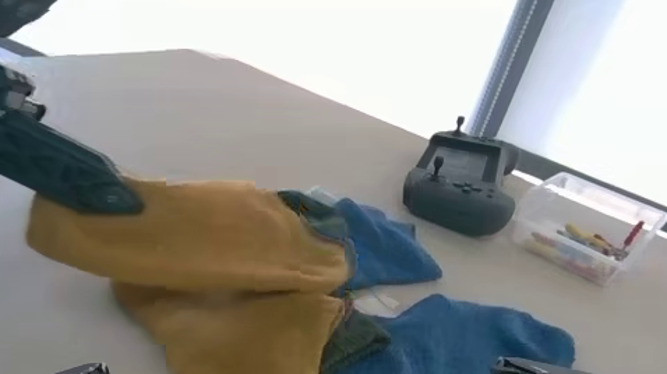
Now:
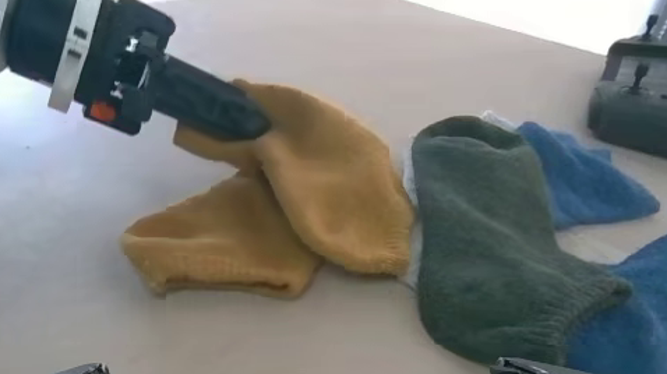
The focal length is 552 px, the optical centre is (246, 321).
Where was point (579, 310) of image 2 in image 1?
[346, 355]
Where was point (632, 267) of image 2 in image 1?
[401, 321]
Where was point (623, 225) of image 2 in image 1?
[412, 286]
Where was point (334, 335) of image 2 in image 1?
[149, 372]
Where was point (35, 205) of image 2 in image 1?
out of view
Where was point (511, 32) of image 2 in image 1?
[362, 115]
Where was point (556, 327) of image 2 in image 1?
[325, 368]
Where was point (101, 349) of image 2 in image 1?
out of view
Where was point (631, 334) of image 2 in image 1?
out of view
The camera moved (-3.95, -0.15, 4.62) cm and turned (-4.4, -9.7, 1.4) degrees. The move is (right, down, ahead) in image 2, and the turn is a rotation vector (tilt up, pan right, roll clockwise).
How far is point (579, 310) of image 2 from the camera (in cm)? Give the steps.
In image 1: (346, 355)
Lens distortion: small
With the camera's turn undone = (346, 355) rotated by (4.4, 9.7, -1.4) degrees = (447, 309)
Disparity in x = 447 - 579 = -132 px
Pixels from centre = 447 - 246 = 201 px
Depth = (focal length × move right - pixels from centre × move ahead) / disparity = (552 × (-3.95) - 201 × 4.62) / (-132) = (-2180.4 - 928.62) / (-132) = -3109.02 / (-132) = 23.6 cm
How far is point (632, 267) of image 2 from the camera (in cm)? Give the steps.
In image 1: (401, 321)
Lens distortion: too large to triangulate
Depth ≈ 25.8 cm
